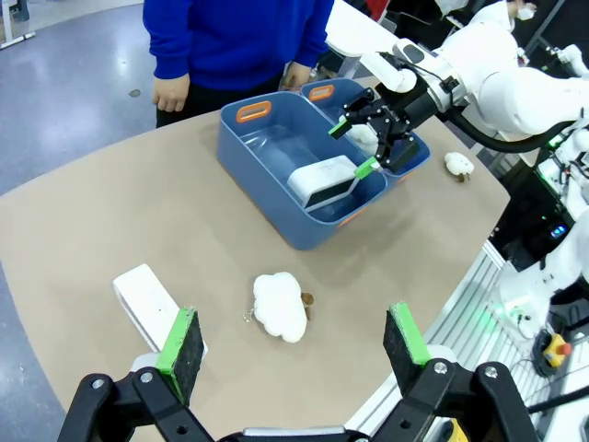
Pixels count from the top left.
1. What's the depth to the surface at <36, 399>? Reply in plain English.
The camera is 85.6 cm from the surface at <36, 399>.
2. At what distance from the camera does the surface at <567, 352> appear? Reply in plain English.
Approximately 73.0 cm.
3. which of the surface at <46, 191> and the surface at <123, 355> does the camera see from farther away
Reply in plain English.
The surface at <46, 191>.
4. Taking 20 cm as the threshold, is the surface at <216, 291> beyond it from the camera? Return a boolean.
True
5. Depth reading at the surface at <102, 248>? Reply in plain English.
I'd estimate 43.3 cm.
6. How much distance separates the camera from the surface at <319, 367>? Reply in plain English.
Its depth is about 44.8 cm.
